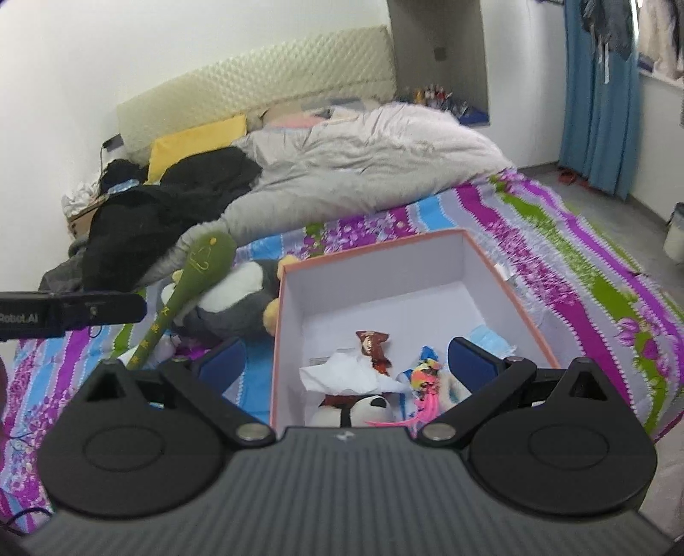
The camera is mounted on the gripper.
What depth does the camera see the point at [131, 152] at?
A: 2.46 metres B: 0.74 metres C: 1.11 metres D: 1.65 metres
D: 1.65 metres
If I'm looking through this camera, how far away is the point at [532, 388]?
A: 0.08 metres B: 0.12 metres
A: 0.08 metres
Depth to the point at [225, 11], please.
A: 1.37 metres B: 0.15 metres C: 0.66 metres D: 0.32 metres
A: 1.37 metres
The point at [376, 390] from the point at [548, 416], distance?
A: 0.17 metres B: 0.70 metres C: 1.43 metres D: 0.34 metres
D: 0.34 metres
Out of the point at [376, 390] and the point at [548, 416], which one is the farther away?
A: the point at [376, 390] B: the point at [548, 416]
A: the point at [376, 390]
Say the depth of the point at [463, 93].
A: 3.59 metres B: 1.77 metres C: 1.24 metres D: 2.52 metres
B: 1.77 metres
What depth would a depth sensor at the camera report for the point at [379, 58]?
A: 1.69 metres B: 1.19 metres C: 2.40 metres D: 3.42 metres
A: 1.69 metres
